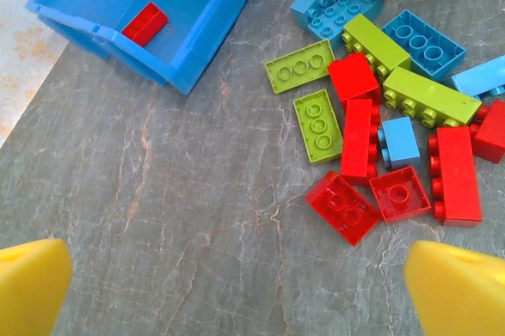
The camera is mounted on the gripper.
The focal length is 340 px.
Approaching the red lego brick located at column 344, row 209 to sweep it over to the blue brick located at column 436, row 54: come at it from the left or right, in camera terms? left
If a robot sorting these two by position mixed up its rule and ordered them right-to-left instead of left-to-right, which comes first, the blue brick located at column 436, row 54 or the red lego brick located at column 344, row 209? the blue brick
